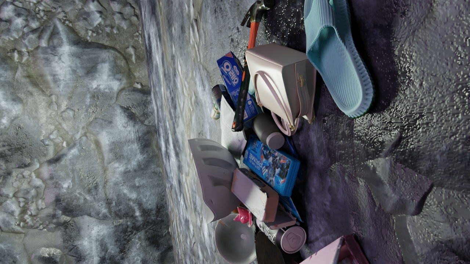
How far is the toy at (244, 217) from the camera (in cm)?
108.4
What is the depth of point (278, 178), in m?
0.851
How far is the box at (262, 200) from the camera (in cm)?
85.9
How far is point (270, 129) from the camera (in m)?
0.823
